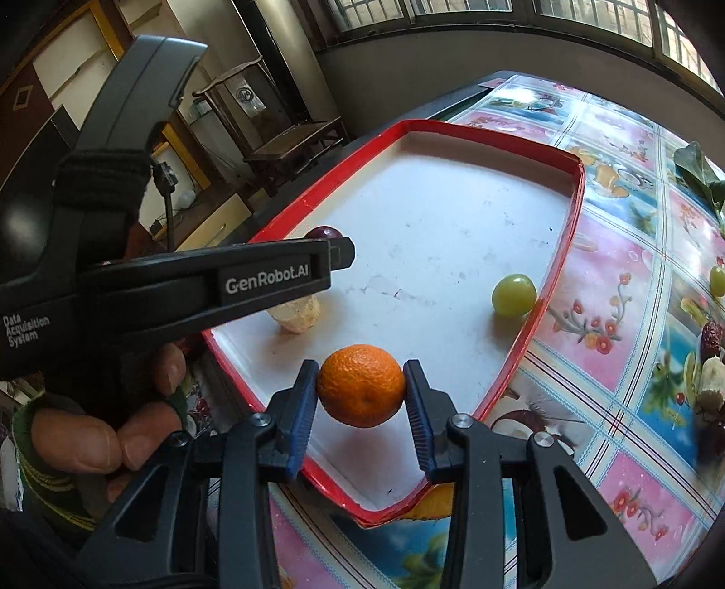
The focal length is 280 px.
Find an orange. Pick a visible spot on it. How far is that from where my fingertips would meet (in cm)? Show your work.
Where the fingertips would meet: pixel (361, 375), depth ≈ 12.9 cm
Orange: pixel (361, 381), depth ≈ 10.2 cm
Forward = object depth - fingertip depth = 10.2 - 12.9 = -2.7 cm
Right of the fingertips ≈ 0.0 cm
Down from the fingertips ≈ -0.5 cm
Straight-line distance = √(forward² + right² + down²) = √((-2.7)² + 0.0² + (-0.5)²) = 2.7 cm
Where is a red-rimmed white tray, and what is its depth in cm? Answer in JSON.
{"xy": [444, 209], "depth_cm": 20.5}
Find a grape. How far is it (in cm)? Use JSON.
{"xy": [514, 293], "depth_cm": 12.9}
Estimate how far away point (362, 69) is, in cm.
125.1
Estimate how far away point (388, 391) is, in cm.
10.3
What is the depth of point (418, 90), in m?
1.182
